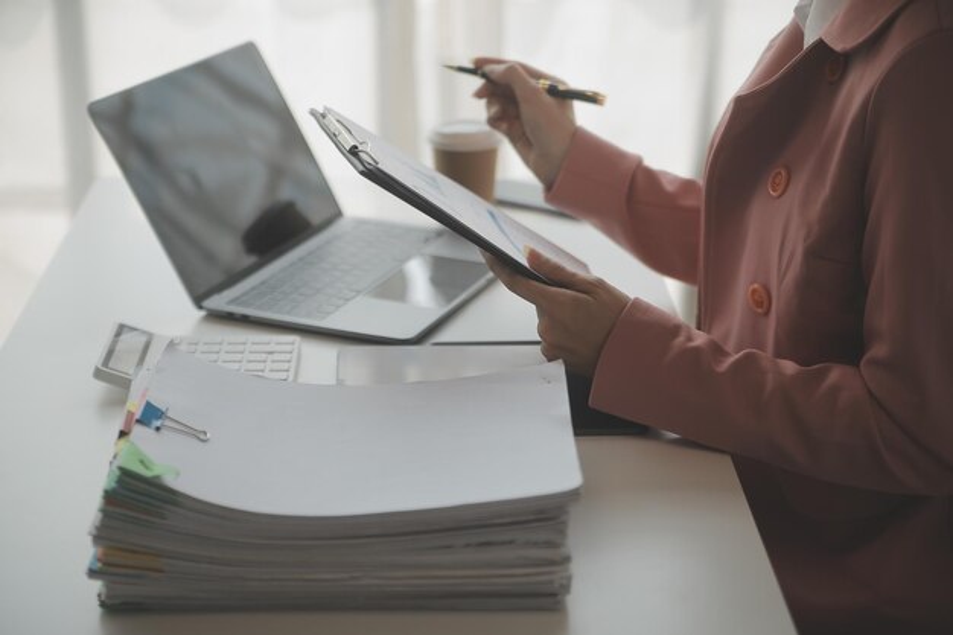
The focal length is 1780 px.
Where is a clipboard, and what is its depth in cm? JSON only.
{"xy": [440, 198], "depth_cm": 136.6}
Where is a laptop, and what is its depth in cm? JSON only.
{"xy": [271, 210], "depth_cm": 163.1}
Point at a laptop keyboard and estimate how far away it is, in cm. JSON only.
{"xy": [335, 270], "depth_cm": 159.1}
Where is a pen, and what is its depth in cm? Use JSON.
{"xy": [544, 86], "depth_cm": 163.7}
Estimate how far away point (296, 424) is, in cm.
124.3
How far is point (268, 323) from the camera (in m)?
1.50
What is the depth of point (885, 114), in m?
1.26
